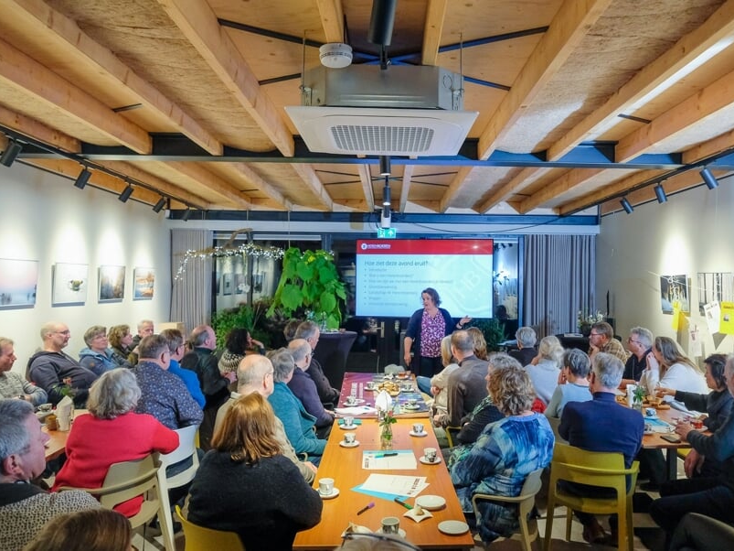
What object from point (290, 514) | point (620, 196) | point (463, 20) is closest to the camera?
point (290, 514)

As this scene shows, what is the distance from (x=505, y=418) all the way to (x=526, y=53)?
75.7 inches

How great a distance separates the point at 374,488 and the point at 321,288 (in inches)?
223

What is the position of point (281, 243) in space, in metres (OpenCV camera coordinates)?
(-1.33, -0.52, 8.75)

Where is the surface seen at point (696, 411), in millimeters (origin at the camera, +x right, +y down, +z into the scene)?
(2528, 1043, 4009)

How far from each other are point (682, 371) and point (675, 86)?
2.27 meters

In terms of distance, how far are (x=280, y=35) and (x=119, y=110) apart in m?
1.81

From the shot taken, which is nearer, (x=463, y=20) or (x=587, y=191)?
(x=463, y=20)

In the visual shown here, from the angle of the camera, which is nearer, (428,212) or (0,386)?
(0,386)

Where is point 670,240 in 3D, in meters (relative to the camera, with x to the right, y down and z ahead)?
(3.51, -0.41, 6.06)

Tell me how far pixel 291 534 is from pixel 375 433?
1.37 m

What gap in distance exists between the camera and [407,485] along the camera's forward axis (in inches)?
98.0

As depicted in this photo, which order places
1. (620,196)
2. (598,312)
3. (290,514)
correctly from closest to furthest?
(290,514)
(620,196)
(598,312)

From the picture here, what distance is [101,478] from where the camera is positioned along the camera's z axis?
2.76 meters

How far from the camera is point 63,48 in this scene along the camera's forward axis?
2.97 metres

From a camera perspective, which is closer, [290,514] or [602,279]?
[290,514]

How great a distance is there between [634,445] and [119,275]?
6.25m

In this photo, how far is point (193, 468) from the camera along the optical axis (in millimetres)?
3515

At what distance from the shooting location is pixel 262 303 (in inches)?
331

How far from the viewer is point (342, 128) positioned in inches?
109

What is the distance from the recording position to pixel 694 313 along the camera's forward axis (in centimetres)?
551

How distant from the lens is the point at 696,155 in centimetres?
443

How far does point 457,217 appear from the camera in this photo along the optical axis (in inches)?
330
